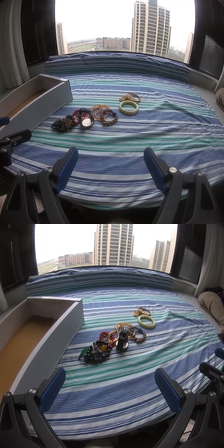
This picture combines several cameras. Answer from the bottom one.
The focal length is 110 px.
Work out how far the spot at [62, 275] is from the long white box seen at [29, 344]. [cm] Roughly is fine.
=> 51 centimetres
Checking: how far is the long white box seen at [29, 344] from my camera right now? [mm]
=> 308 millimetres
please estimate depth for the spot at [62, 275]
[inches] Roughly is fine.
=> 23 inches
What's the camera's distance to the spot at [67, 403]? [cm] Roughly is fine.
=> 20 centimetres
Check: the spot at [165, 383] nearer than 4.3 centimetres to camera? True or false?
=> False
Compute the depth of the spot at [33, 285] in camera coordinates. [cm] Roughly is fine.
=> 53 centimetres
